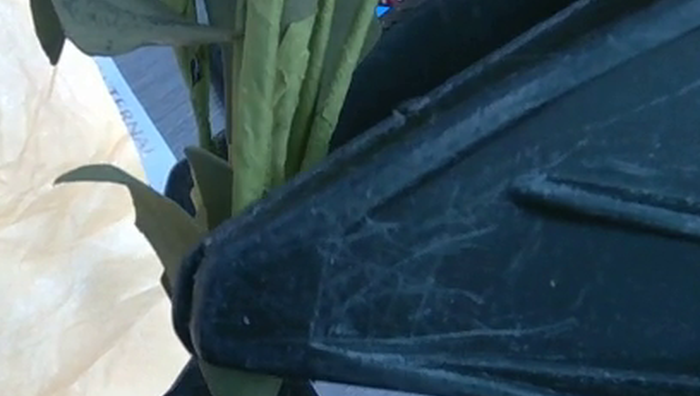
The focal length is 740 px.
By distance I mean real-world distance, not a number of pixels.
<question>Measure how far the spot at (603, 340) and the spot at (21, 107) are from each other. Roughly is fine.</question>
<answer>34 centimetres</answer>
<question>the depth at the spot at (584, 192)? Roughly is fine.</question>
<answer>8 centimetres</answer>
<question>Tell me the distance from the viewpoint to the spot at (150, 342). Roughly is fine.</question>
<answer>39 centimetres</answer>
